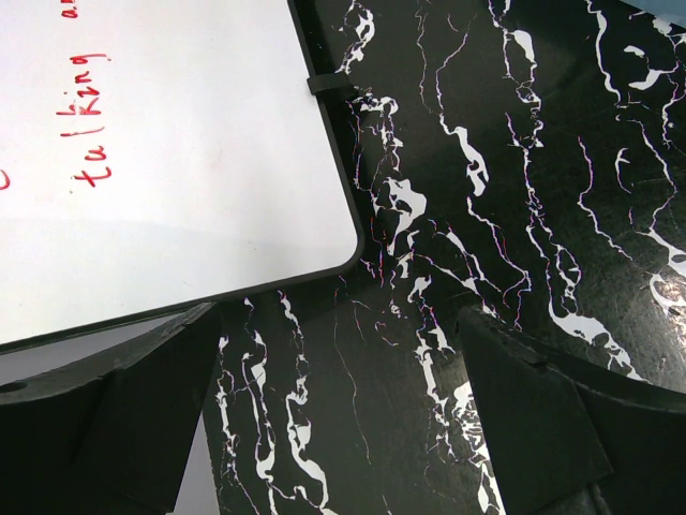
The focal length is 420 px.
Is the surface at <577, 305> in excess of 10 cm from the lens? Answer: Yes.
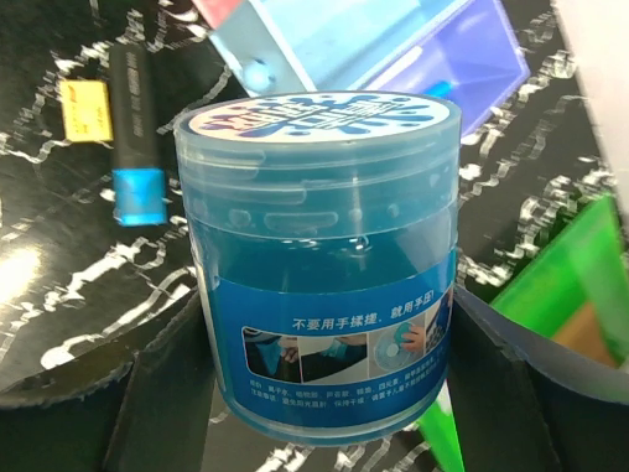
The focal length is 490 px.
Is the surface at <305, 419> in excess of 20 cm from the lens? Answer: No.
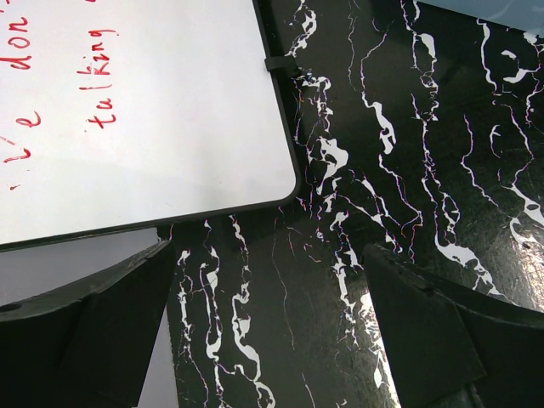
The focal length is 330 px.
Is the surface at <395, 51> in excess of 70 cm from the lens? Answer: No.
